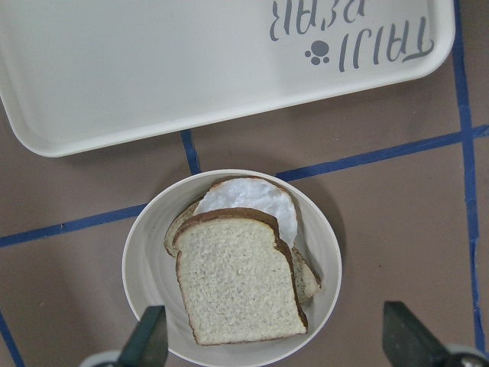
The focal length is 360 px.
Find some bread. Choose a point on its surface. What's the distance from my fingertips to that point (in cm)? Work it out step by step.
Where the fingertips would meet: pixel (272, 311), depth ~ 16.0 cm
Bread: pixel (234, 271), depth ~ 30.5 cm
Ahead = object depth - fingertip depth = 30.5 - 16.0 = 14.5 cm
Right of the fingertips ~ -2.1 cm
Down from the fingertips ~ 1.7 cm
Straight-line distance = sqrt(ahead**2 + right**2 + down**2) = sqrt(14.5**2 + (-2.1)**2 + 1.7**2) = 14.7 cm
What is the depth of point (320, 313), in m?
0.338
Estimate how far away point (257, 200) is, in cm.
30.8
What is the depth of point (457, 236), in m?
0.340
